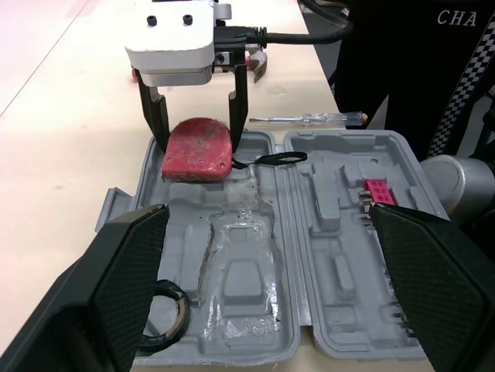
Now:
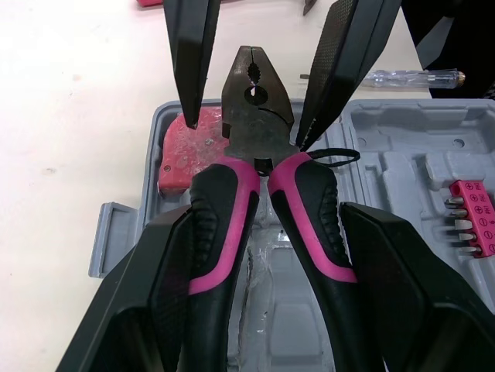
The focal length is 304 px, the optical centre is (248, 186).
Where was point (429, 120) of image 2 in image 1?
[349, 144]
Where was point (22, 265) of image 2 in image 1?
[38, 244]
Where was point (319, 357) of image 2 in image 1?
[261, 298]
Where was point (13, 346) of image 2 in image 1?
[25, 300]
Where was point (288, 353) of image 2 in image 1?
[238, 295]
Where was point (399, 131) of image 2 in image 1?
[329, 152]
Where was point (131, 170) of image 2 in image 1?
[130, 179]
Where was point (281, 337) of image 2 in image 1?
[232, 284]
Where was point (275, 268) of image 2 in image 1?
[232, 239]
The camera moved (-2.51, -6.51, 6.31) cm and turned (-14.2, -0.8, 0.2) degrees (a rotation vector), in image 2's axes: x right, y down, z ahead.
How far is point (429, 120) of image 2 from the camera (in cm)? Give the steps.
Same point in image 1: (349, 144)
Lens distortion: small
Corrected for the turn = (349, 144) rotated by (14.2, 0.8, -0.2) degrees = (361, 62)
Parallax in x = 361 − 429 = -68 px
Pixels from centre = 361 − 248 = 113 px
Depth = (focal length × move right − pixels from centre × move ahead) / parallax = (304 × (-2.51) − 113 × 6.31) / (-68) = (-763.04 − 713.03) / (-68) = -1476.07 / (-68) = 21.7 cm
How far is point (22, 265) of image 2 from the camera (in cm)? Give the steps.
Same point in image 1: (38, 244)
Lens distortion: small
Corrected for the turn = (38, 244) rotated by (14.2, 0.8, -0.2) degrees = (48, 168)
Parallax in y = 168 − 265 = -97 px
Pixels from centre = 168 − 186 = -18 px
Depth = (focal length × move down − pixels from centre × move ahead) / parallax = (304 × (-6.51) − (-18) × 6.31) / (-97) = (-1979.04 − (-113.58)) / (-97) = -1865.46 / (-97) = 19.2 cm
